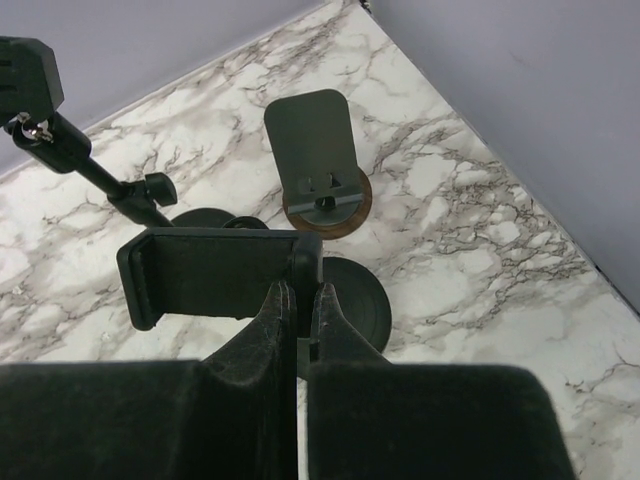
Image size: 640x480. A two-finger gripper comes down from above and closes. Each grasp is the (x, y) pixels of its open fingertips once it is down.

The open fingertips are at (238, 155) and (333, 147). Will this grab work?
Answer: No

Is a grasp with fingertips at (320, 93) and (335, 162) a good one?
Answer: Yes

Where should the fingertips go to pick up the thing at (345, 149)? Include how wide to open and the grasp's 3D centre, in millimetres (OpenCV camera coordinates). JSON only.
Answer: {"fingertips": [[262, 134], [358, 129]], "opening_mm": 79, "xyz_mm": [-11, -91, 323]}

